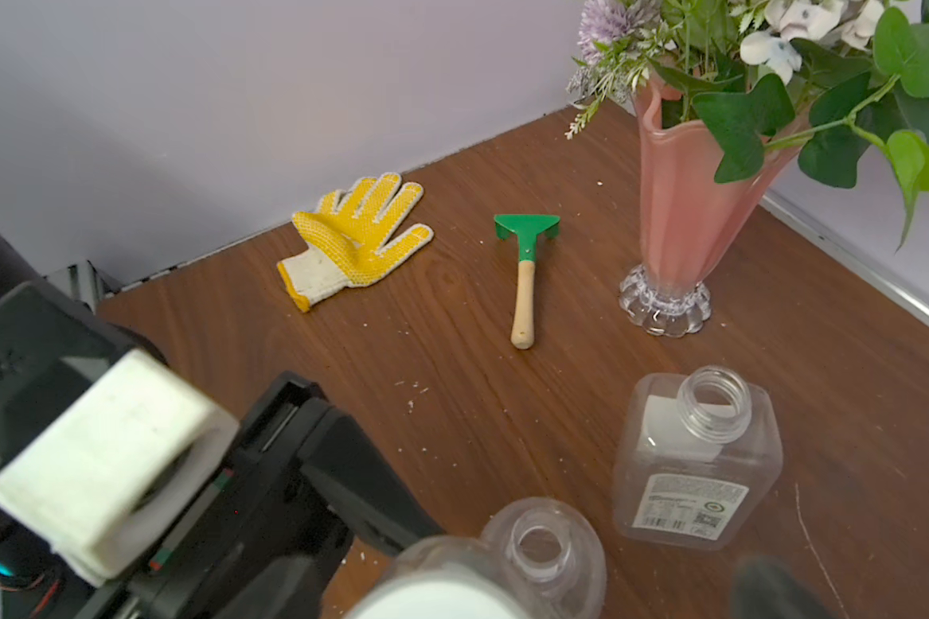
(1) Is the square labelled bottle at pixel (x=696, y=464) left or right of the robot hand? Tell me briefly.
Solution: Looks like right.
(2) Work out how far the square labelled bottle at pixel (x=696, y=464) is from the camera's viewpoint. Tell me briefly.
Solution: I'd say 0.322 m.
